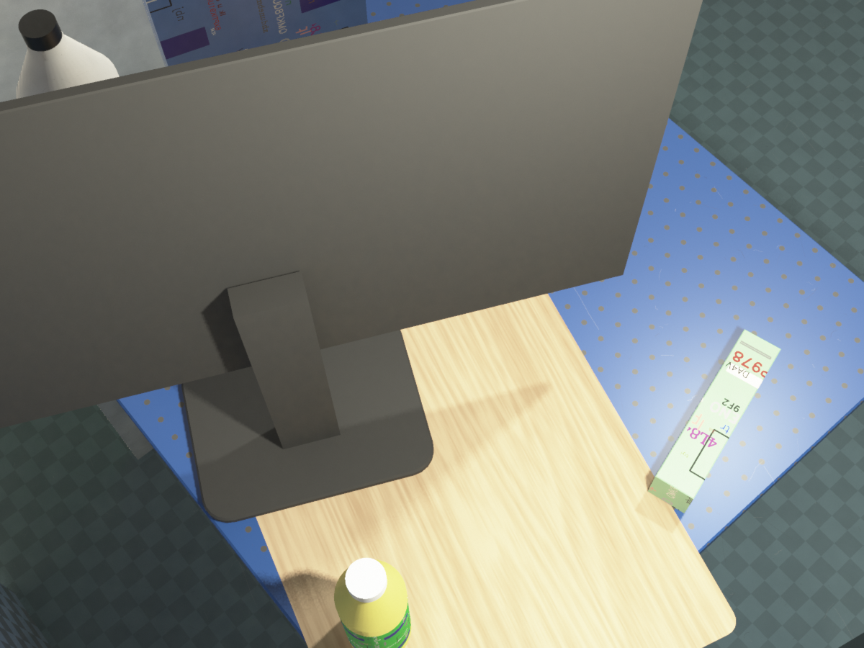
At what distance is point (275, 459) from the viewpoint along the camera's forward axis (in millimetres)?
1028

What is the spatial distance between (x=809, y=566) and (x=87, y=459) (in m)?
1.273

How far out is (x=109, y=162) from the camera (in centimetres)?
64.6

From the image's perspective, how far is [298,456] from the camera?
1029mm

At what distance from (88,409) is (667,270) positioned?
1.260 meters

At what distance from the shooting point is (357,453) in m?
1.029

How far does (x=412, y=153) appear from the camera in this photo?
71.9 cm

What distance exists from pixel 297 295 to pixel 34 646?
115.8 centimetres

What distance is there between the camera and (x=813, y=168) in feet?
7.323

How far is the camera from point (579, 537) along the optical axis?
1.001 m

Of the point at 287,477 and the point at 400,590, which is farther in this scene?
the point at 287,477

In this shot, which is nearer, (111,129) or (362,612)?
(111,129)

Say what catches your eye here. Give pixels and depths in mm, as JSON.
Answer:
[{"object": "bottle", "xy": [373, 605], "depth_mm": 822}, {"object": "monitor", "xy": [329, 208], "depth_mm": 749}]

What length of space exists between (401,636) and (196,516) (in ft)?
3.556

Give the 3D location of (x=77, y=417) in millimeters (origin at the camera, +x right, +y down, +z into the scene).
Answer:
(-647, 170, 2007)

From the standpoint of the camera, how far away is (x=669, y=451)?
1037mm

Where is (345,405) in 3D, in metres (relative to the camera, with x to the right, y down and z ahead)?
(-0.082, 0.077, 1.052)
